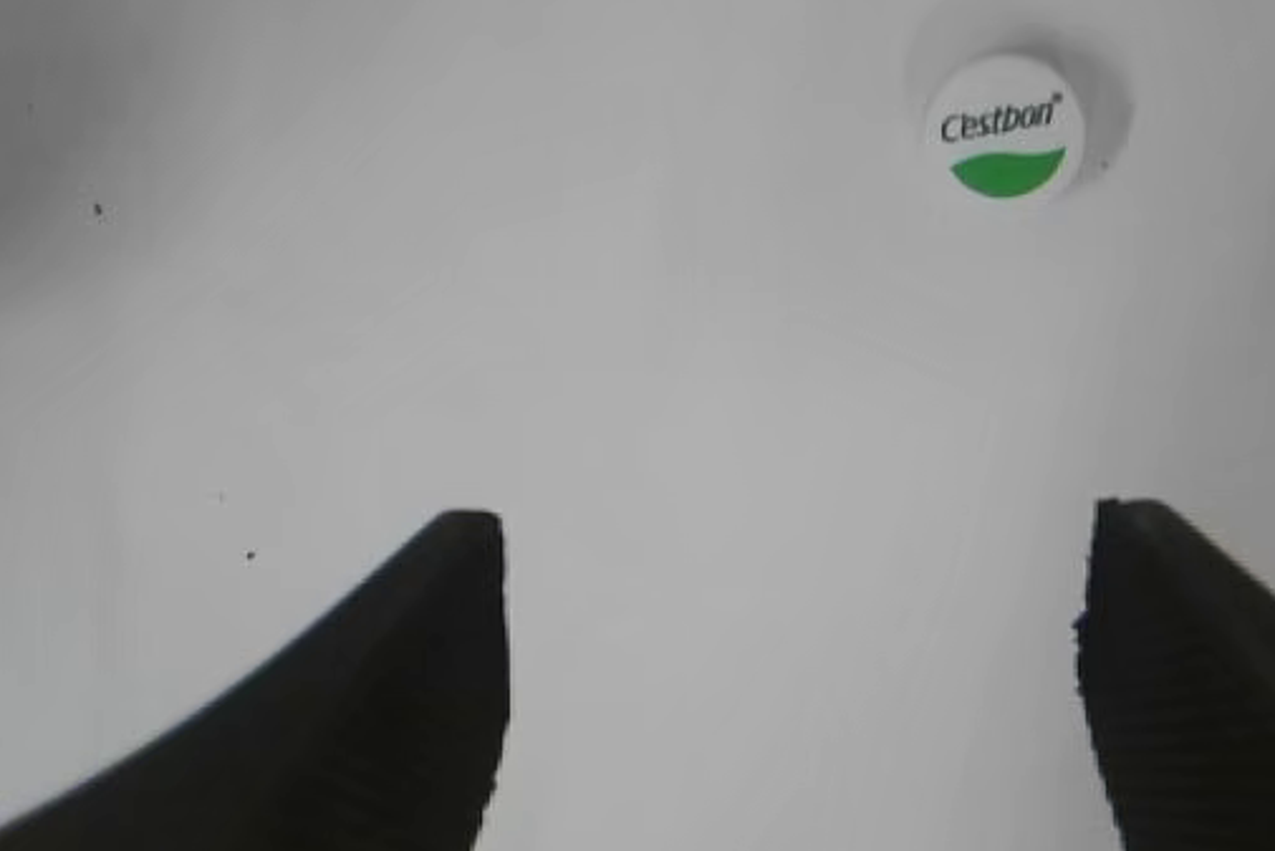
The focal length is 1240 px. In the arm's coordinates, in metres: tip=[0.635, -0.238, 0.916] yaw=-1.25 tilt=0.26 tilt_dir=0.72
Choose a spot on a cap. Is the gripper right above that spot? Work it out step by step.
Cap: at (1003, 122)
Where the gripper would land: (853, 349)
Gap right in the image ~ 0.027 m
Gap up in the image ~ 0.045 m
Image right, in the arm's axes = (cos(yaw), sin(yaw)) = (cos(-1.25), sin(-1.25)) = (0.315, -0.949)
Image up, in the arm's axes = (-sin(yaw), cos(yaw)) = (0.949, 0.315)
Move = gap right * image right + gap up * image up = 0.027 * (0.315, -0.949) + 0.045 * (0.949, 0.315) = (0.051, -0.011) m
New position = tip + move = (0.635, -0.238) + (0.051, -0.011) = (0.686, -0.249) m
Length of the move = sqrt(0.051**2 + (-0.011)**2) = 0.052 m
Lined up (within 0.02 m)? 0.052 >= 0.02, so no
